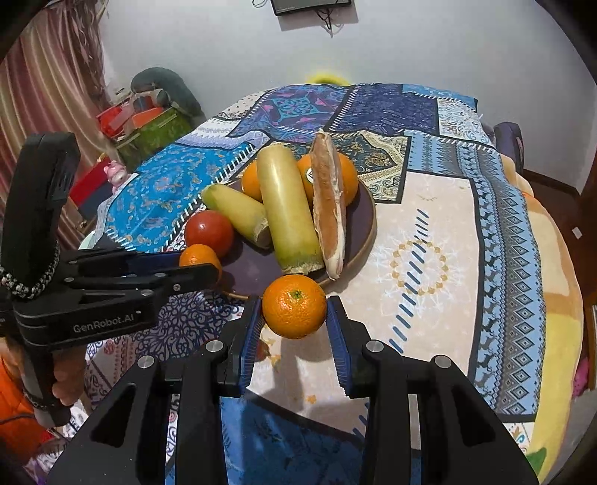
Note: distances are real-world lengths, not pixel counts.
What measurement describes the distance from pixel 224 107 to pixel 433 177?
1485 millimetres

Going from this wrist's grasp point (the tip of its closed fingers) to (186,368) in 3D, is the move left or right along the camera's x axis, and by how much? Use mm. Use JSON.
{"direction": "left", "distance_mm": 36}

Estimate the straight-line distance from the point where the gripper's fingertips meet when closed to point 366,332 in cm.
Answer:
5.2

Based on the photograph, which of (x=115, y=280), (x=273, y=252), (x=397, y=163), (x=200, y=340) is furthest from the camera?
(x=397, y=163)

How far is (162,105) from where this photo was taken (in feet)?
3.795

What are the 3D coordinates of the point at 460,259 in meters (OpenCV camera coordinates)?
(0.152, 0.011, 0.168)

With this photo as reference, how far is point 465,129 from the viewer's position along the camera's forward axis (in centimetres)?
29.1

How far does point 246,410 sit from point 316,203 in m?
0.165

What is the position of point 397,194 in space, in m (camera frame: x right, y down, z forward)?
(0.121, -0.061, 0.240)

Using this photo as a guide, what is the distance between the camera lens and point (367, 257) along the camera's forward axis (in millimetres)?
192

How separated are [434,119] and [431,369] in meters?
0.449

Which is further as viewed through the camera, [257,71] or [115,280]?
[257,71]

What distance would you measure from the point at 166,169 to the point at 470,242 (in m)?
0.465

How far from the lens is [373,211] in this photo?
201mm

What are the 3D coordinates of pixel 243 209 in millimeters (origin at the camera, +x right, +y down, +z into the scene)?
(-46, -36, 215)

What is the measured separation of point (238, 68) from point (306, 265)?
1.440 meters

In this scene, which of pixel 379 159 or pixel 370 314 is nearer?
pixel 370 314

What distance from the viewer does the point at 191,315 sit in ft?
0.623

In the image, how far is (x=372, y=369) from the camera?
6.8 centimetres

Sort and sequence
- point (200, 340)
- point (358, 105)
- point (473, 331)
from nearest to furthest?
point (473, 331), point (200, 340), point (358, 105)

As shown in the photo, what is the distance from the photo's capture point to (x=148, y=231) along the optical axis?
291 millimetres

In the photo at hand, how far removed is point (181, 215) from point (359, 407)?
295 millimetres

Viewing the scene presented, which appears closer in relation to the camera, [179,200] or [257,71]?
[179,200]

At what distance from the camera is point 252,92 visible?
1.177 m

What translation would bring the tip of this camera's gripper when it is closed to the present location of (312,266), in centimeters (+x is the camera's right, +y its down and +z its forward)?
(1.4, -2.2, 3.8)

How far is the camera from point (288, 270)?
17.1cm

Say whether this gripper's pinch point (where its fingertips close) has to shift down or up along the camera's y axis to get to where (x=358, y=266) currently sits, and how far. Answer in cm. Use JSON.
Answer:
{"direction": "up", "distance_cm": 2.0}
